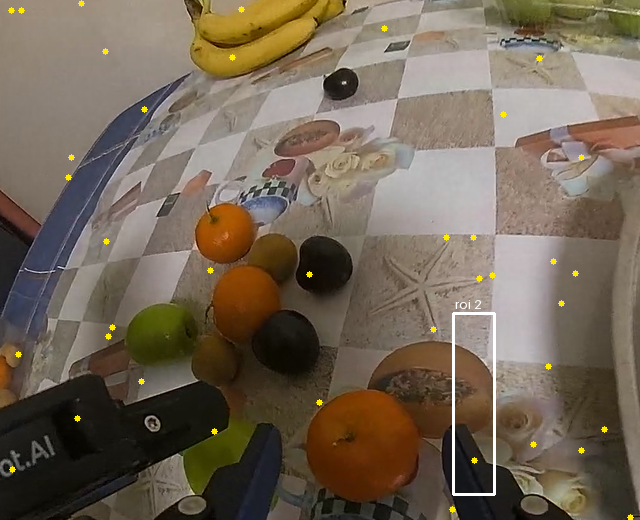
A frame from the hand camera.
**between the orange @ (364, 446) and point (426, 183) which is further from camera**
Point (426, 183)

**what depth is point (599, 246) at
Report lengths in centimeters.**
13.8cm

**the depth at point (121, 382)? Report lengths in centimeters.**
22.8cm

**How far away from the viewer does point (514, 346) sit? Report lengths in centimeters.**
13.4cm

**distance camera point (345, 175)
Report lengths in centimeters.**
23.0cm

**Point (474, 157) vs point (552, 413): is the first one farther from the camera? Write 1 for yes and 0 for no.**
1

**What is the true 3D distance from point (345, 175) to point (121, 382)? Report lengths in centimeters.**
20.1cm

